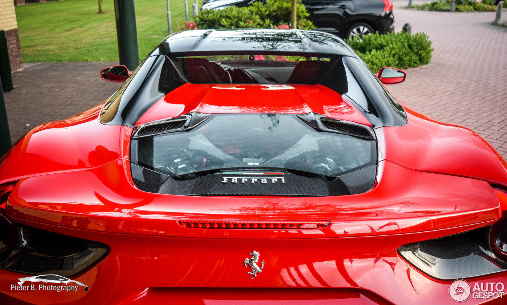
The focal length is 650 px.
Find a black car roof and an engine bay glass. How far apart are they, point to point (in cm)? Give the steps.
Black car roof: at (253, 42), depth ≈ 326.3 cm
Engine bay glass: at (252, 148), depth ≈ 252.4 cm
Difference across the image ≈ 53.1 cm
Depth difference = 326.3 - 252.4 = 73.9 cm
Total distance = sqrt(difference across the image^2 + depth difference^2) = sqrt(53.1^2 + 73.9^2) = 91.0 cm
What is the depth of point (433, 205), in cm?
204.3
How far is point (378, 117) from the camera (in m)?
2.683
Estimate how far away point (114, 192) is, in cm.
209.7
